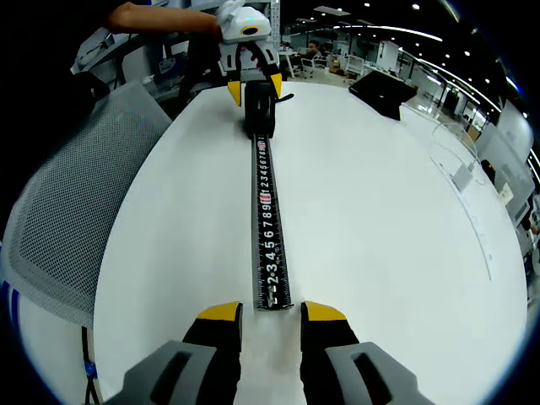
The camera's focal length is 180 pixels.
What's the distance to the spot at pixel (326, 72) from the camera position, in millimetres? approximately 3340 millimetres
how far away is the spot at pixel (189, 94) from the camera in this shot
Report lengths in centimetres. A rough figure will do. approximately 85 centimetres
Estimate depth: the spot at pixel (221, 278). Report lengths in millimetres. approximately 142 millimetres
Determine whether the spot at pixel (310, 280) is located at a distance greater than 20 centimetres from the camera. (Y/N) N
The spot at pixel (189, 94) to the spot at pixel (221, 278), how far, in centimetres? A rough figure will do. approximately 118 centimetres
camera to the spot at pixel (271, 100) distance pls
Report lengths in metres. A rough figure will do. approximately 0.22 metres
